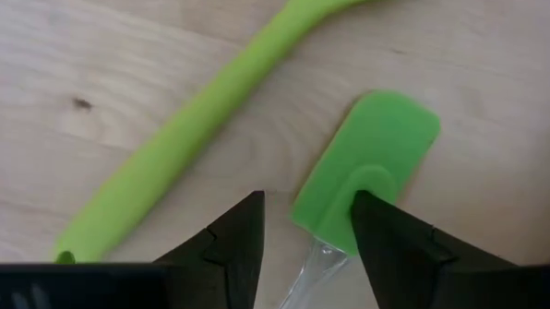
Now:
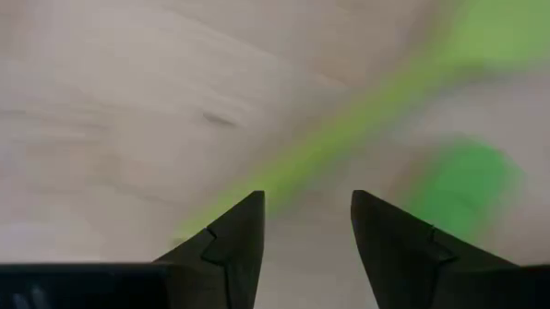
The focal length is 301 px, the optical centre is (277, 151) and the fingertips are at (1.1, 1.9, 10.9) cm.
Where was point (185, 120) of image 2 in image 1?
[45, 110]
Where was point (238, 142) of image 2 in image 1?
[107, 131]
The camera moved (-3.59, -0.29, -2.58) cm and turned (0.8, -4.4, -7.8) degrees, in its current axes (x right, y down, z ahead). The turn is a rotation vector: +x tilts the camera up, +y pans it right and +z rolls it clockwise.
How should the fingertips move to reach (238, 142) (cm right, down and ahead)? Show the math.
Same point in image 1: (107, 131)
Lens distortion: small
Corrected for the turn = (107, 131) rotated by (-0.8, 4.4, 7.8) degrees = (140, 115)
Shift in x = 140 − 238 = -98 px
Pixels from centre = 140 − 277 = -137 px
Depth = (focal length × move right − pixels from centre × move ahead) ÷ shift = (301 × (-3.59) − (-137) × (-2.58)) ÷ (-98) = (-1080.59 − 353.46) ÷ (-98) = -1434.05 ÷ (-98) = 14.6 cm
Right of the camera = (x − centre x) × depth ÷ focal length = (238 − 277) × 14.6 ÷ 301 = -1.9 cm
Down from the camera = (y − centre y) × depth ÷ focal length = (142 − 151) × 14.6 ÷ 301 = -0.4 cm
From the fingertips = (right, down, depth) − fingertips = (-1.9, -0.4, 14.6) − (1.1, 1.9, 10.9) = (-3.0, -2.3, 3.7) cm
Is that point where the fingertips would close? no
